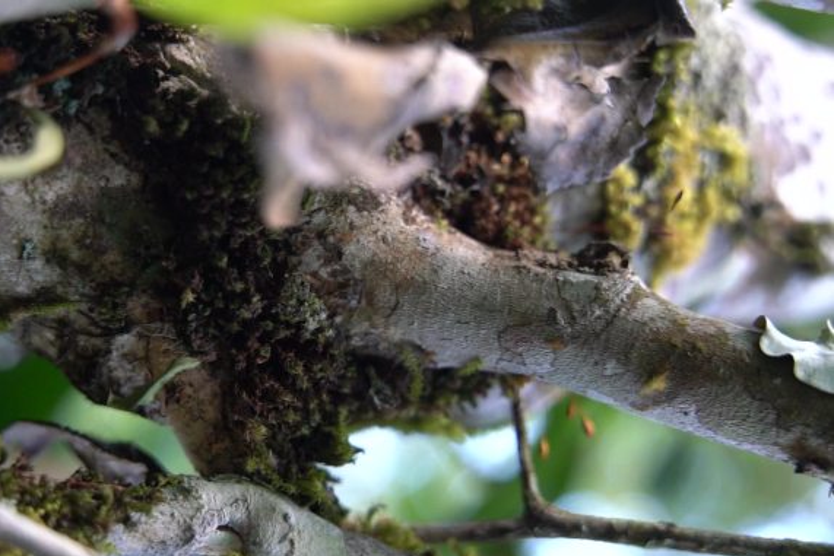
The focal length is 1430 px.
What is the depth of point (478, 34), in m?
0.282
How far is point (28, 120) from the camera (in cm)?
25.2
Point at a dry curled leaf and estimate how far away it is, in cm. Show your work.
Pixel: (346, 108)
Edges: (265, 140), (478, 64)
Apparent span = √((478 - 265)² + (140 - 64)²) = 226 px
Physical span ≈ 3.2 cm
Depth = focal length × physical span / apparent span = 1430 × 3.2 / 226 = 20.2 cm
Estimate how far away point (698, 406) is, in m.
0.272
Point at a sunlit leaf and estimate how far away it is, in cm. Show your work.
Pixel: (155, 385)
Edges: (119, 407), (196, 359)
Apparent span = √((196 - 119)² + (407 - 359)²) = 91 px
Physical span ≈ 1.8 cm
Depth = focal length × physical span / apparent span = 1430 × 1.8 / 91 = 28.3 cm
